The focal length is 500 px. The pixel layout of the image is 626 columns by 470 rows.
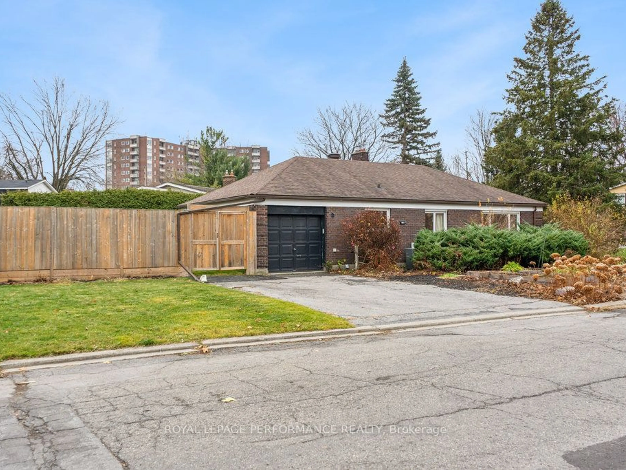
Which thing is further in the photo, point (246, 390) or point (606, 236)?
point (606, 236)

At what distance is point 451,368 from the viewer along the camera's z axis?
568 centimetres

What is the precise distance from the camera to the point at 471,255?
1689 centimetres

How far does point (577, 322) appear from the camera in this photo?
8954mm

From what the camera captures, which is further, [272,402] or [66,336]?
[66,336]

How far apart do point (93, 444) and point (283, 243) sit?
48.8 ft

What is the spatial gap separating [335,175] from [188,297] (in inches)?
501

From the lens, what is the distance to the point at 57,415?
4.21 m

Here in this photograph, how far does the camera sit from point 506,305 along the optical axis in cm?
1073

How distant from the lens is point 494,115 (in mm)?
44335

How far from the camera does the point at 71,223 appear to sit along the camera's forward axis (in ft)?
45.3

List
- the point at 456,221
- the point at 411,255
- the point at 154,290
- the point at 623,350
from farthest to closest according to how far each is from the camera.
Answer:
the point at 456,221 > the point at 411,255 > the point at 154,290 > the point at 623,350

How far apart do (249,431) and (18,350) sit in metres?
3.94

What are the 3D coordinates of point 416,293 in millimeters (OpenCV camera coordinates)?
(2619, 1466, 12545)

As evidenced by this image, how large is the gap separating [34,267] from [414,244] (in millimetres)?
12680

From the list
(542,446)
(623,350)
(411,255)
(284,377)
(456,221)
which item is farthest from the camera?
(456,221)

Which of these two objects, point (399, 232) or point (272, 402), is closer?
point (272, 402)

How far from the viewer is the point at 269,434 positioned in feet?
12.4

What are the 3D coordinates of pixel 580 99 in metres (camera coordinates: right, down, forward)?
(16.71, -8.45, 31.25)

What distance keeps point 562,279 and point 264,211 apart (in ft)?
32.1

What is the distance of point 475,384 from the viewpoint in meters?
5.03

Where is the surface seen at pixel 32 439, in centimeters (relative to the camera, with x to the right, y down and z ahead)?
(-211, 154, 370)

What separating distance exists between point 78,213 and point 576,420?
43.7 ft
